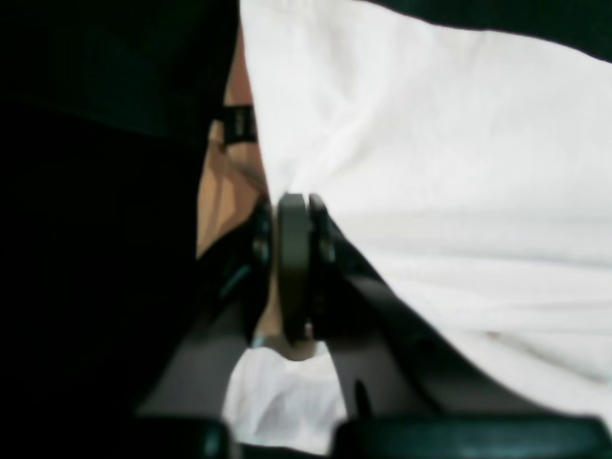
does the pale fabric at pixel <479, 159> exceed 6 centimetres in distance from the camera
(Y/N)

Y.

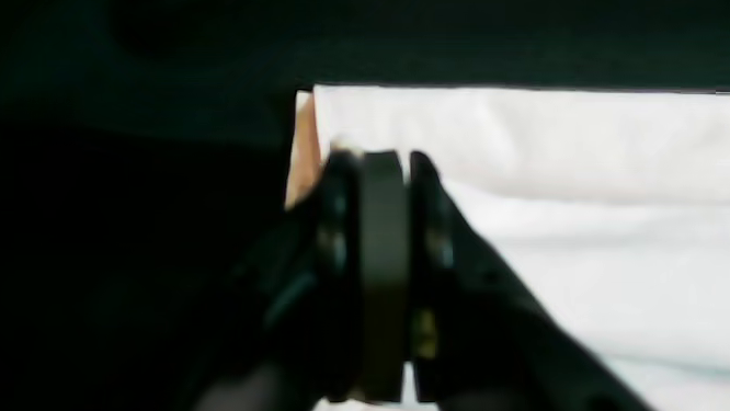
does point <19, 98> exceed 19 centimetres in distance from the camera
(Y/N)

Y.

